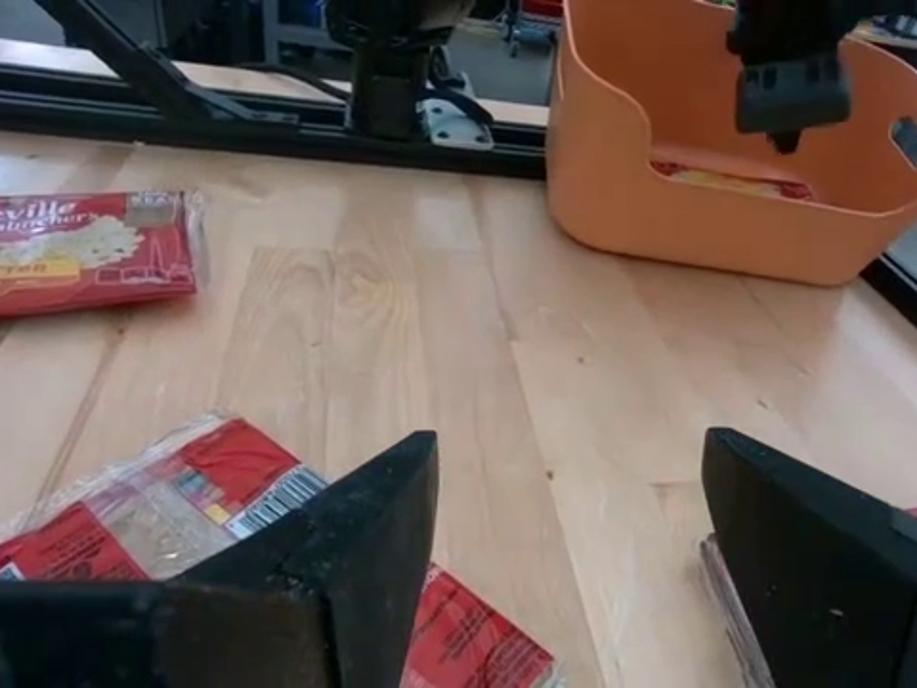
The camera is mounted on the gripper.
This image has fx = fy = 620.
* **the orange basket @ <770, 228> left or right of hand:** right
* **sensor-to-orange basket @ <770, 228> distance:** 0.38 metres
